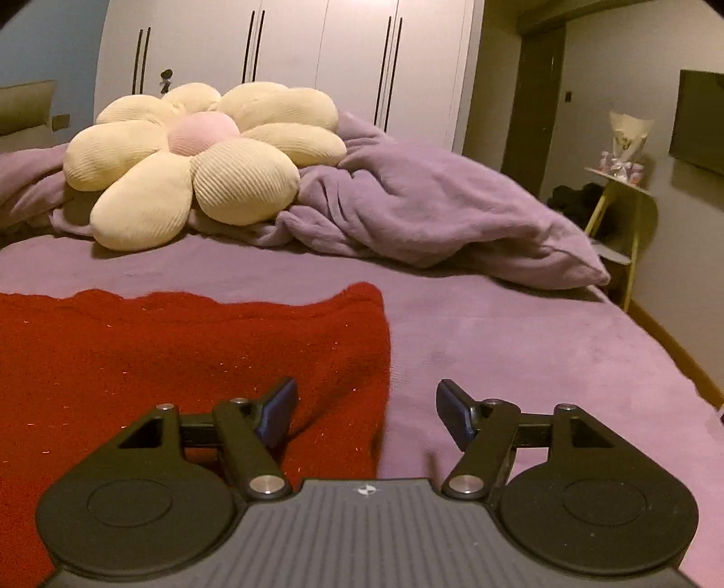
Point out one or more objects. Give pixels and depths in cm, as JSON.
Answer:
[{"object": "crumpled purple blanket", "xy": [430, 204], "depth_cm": 37.4}]

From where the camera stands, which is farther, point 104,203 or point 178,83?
point 178,83

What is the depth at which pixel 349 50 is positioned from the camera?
1493 millimetres

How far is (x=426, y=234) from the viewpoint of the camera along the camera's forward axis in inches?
14.06

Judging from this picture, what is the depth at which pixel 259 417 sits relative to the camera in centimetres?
9.4

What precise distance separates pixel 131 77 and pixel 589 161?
3215 mm

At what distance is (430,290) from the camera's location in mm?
338

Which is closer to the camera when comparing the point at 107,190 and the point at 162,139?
the point at 107,190

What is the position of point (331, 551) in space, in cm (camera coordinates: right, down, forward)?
(-0.5, 3.7, 4.1)

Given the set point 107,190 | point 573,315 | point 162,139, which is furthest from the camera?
point 162,139

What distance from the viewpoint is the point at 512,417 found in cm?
8.4

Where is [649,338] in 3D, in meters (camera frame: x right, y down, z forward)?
(0.346, 0.040, 0.304)

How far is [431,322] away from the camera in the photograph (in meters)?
0.286

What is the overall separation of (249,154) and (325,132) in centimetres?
16.2

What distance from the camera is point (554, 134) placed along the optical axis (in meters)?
2.310

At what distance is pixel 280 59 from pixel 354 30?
45.2 cm

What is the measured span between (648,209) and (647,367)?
1.763m

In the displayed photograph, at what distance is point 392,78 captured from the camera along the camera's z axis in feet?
5.204
